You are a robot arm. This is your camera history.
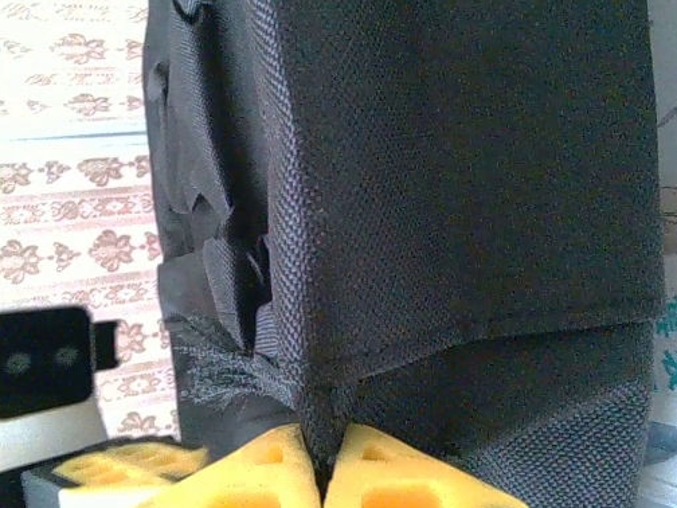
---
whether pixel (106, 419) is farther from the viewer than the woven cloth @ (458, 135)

Yes

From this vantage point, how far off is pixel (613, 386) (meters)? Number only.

0.115

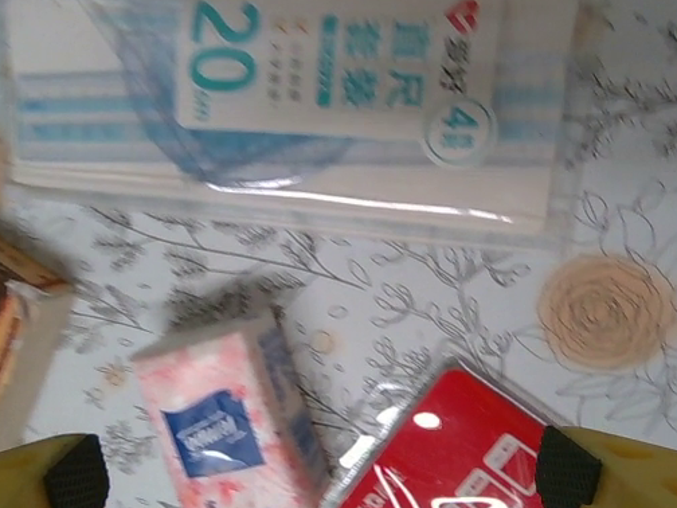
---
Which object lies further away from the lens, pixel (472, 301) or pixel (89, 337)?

pixel (89, 337)

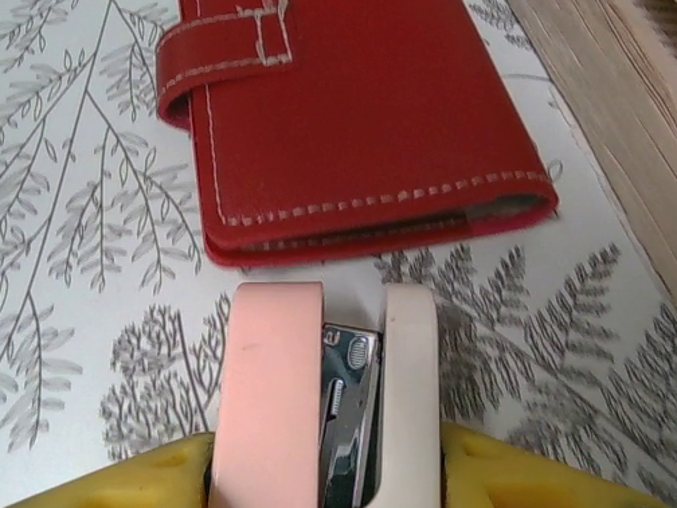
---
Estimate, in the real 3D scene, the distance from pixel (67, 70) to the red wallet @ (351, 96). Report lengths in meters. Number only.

0.089

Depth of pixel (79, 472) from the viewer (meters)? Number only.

0.096

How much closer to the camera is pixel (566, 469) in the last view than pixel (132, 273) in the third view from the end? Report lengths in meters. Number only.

0.735

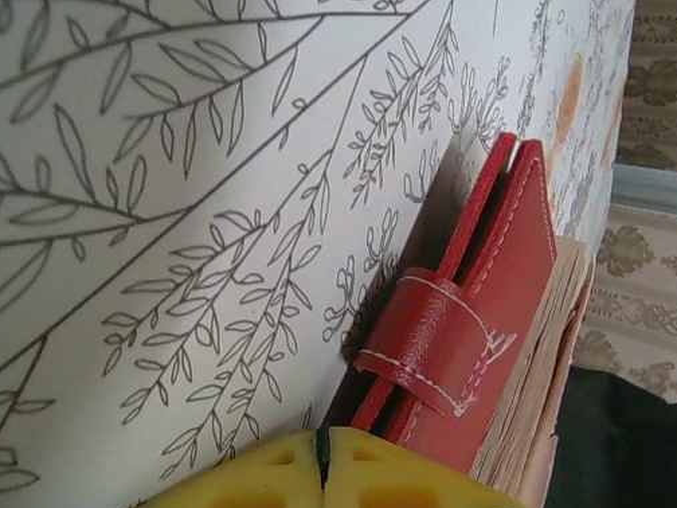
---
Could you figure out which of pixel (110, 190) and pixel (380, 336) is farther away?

pixel (380, 336)

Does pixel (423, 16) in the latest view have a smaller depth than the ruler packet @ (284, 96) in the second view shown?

Yes

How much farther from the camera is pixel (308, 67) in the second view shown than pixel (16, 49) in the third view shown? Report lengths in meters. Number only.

0.030

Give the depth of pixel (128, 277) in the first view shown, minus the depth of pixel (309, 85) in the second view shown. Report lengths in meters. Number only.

0.622

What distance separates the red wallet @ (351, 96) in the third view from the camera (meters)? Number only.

0.117

